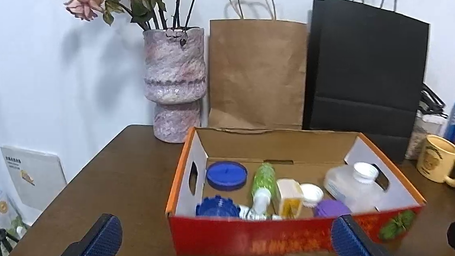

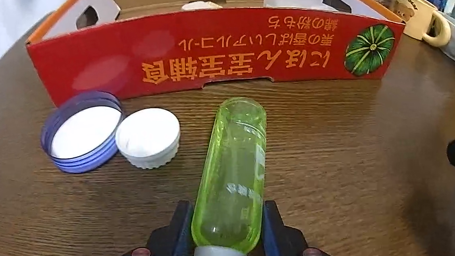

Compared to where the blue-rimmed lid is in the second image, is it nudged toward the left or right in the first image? Right
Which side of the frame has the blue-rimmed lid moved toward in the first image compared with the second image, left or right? Right
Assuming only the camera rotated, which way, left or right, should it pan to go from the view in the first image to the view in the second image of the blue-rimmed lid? Right
